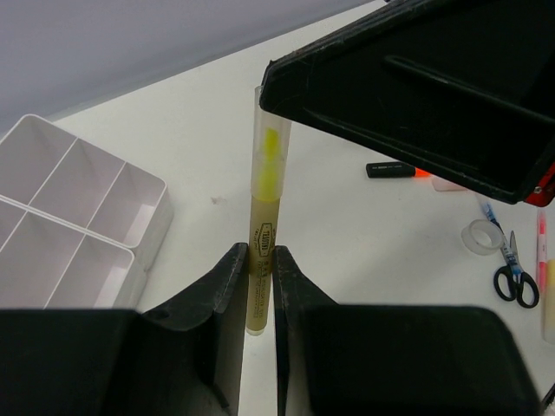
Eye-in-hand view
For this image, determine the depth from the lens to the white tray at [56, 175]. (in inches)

13.7 in.

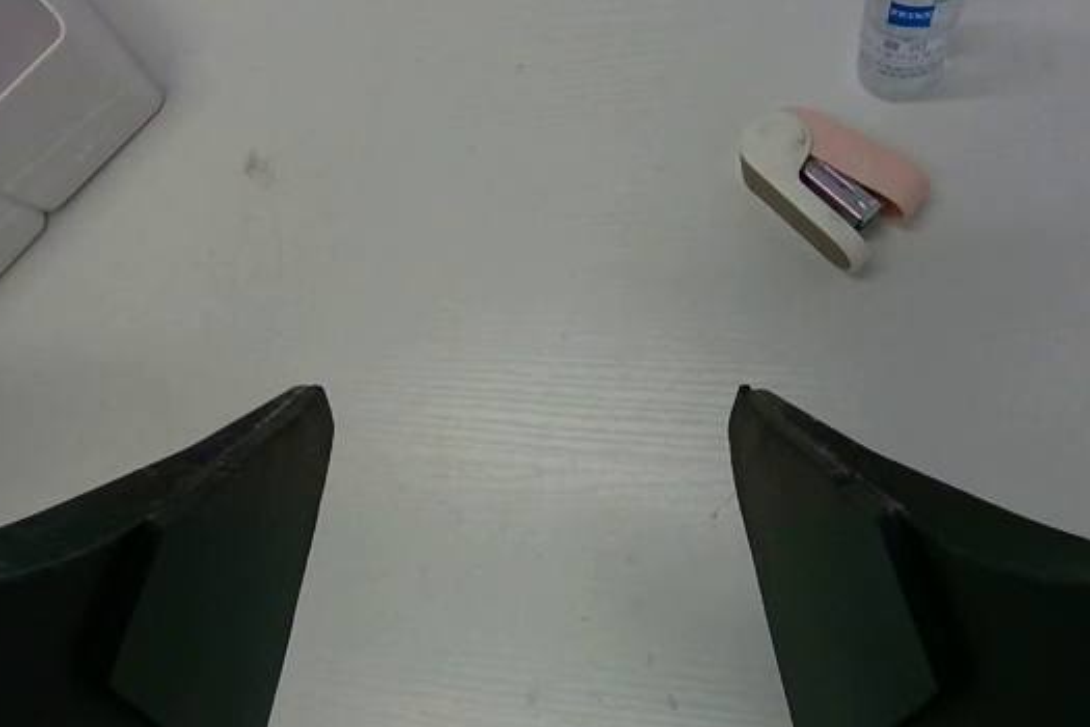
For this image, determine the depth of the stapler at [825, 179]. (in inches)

11.9 in.

